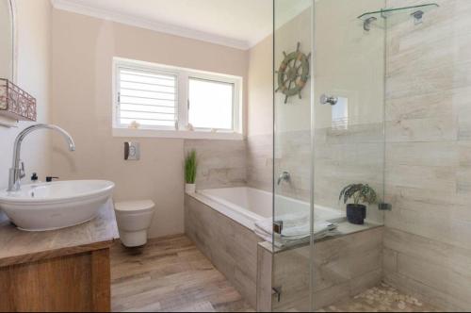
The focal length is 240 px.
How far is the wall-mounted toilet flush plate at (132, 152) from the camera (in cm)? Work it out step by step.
Edges: (132, 141), (132, 160)
Physical size ≈ 19.4 cm
Size in the image = 160 - 141 = 19 px
Depth = focal length * physical size / size in the image = 240 * 19.4 / 19 = 245.1 cm
